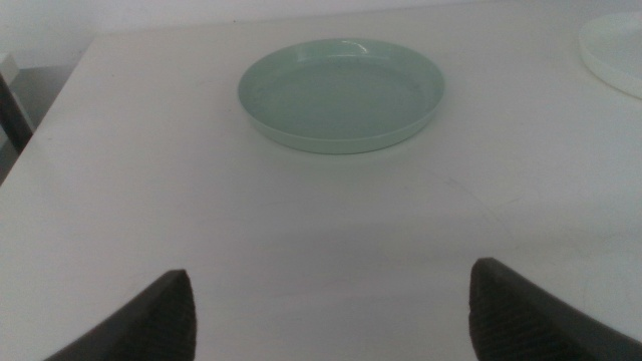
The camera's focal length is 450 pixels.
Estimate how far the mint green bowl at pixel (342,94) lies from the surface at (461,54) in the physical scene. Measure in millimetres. 153 millimeters
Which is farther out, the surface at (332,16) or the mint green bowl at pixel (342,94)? the surface at (332,16)
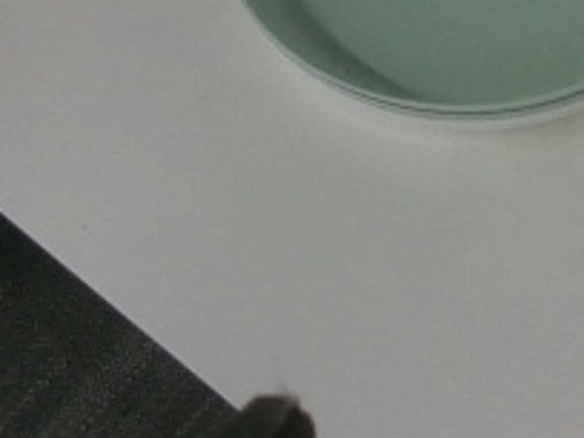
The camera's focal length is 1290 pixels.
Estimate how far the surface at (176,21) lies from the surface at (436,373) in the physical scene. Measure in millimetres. 165 millimeters
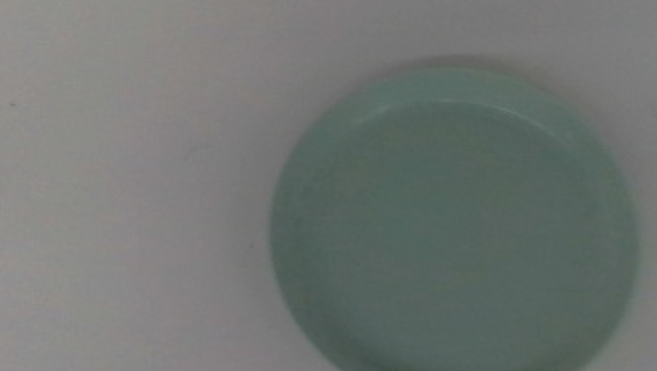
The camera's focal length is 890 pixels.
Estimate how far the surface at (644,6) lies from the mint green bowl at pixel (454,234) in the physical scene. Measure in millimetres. 189 millimeters
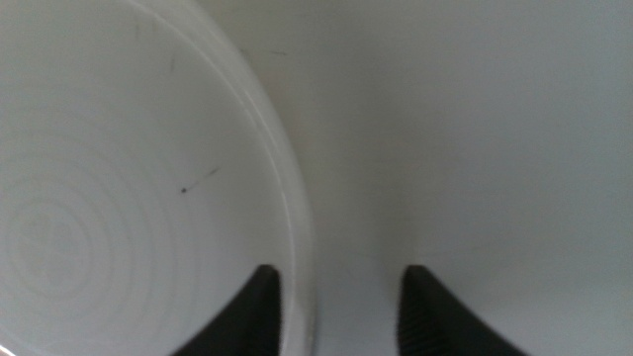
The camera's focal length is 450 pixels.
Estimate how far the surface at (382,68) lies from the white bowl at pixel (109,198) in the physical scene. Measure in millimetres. 92 millimeters
